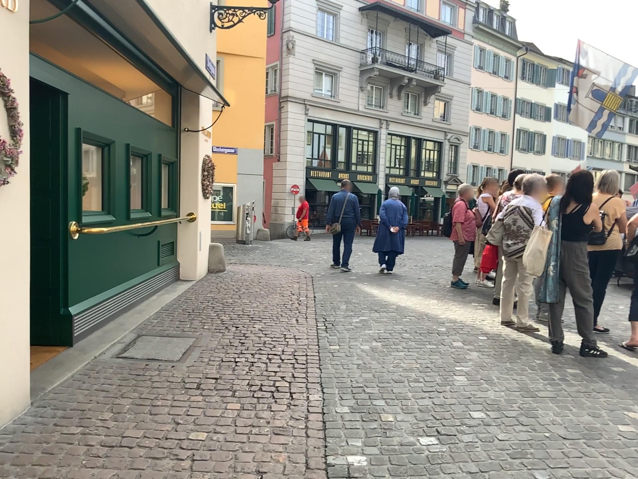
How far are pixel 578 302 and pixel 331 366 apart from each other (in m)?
2.23

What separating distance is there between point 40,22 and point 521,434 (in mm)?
3537

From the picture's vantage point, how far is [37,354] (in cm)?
409

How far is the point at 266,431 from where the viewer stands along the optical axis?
3.03 m

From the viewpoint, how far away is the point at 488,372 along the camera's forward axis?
4055 mm

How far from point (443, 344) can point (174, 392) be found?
246 cm

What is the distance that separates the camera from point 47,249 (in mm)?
4223

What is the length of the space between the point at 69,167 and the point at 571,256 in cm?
424

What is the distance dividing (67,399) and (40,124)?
2.07m

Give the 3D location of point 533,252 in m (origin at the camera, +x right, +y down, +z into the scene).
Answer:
(2.01, 0.11, 4.86)

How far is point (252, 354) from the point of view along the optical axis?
4.47m

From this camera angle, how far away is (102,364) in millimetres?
4012

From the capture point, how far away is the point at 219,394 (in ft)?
11.7

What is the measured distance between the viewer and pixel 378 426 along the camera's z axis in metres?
3.12

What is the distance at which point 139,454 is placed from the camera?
2.67 m

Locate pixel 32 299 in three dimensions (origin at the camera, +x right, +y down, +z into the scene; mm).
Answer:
(-2213, 469, 4176)

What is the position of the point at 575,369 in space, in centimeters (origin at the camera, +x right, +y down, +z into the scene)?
(204, 101, 414)

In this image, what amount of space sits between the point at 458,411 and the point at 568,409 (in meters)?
0.71
